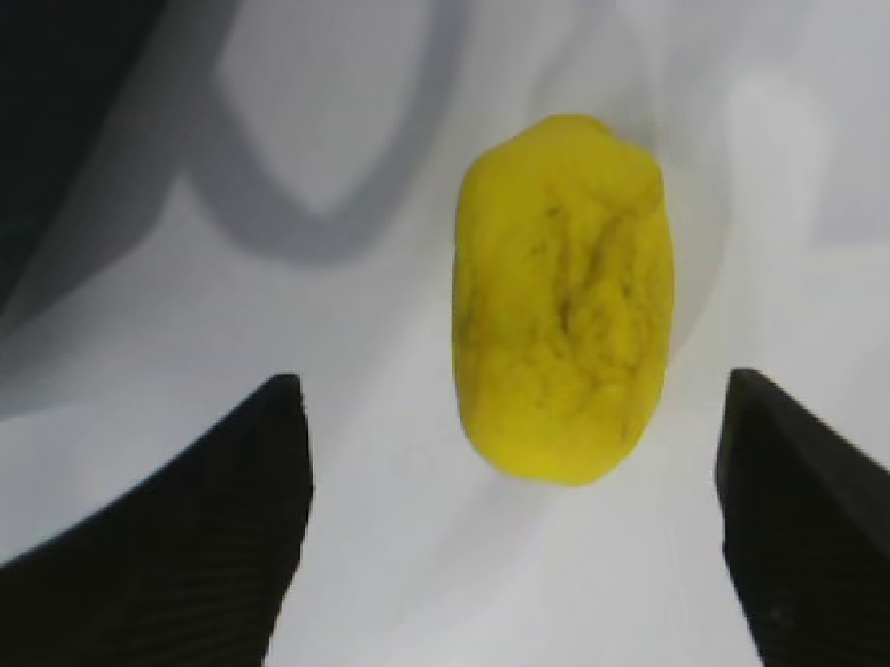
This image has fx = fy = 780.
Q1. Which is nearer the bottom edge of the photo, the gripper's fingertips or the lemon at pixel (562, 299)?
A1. The gripper's fingertips are closer to the bottom edge than the lemon at pixel (562, 299).

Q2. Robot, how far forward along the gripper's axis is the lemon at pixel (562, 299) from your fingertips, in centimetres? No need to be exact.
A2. Around 2 centimetres to go.

